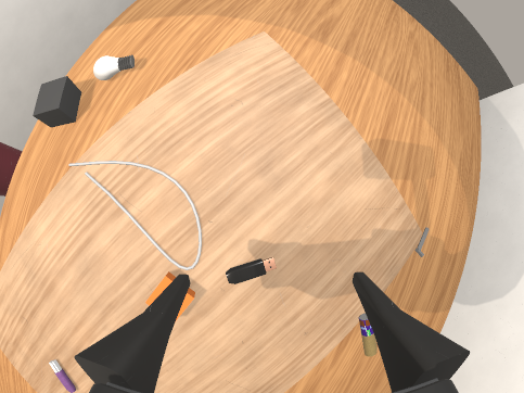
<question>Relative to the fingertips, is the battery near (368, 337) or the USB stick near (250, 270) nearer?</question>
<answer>USB stick</answer>
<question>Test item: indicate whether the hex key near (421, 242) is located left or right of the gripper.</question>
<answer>right</answer>
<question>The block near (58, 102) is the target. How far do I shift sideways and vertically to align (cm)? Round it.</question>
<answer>22 left, 14 up</answer>
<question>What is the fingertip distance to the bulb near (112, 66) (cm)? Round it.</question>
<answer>27</answer>
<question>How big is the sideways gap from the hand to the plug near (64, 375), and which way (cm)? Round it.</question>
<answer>26 left</answer>
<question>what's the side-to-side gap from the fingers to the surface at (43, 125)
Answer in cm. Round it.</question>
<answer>28 left</answer>
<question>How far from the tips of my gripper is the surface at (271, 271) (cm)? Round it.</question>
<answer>10</answer>
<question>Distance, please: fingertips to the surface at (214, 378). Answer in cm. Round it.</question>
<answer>18</answer>
